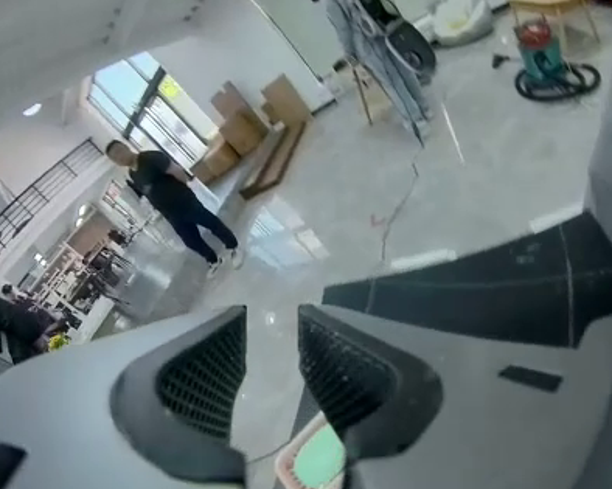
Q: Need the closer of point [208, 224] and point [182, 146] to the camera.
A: point [208, 224]
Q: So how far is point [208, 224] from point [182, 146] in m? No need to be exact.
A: 4.6
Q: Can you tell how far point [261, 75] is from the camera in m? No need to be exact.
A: 3.4
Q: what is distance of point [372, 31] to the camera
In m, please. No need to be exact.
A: 1.2
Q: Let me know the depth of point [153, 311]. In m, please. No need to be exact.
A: 2.1
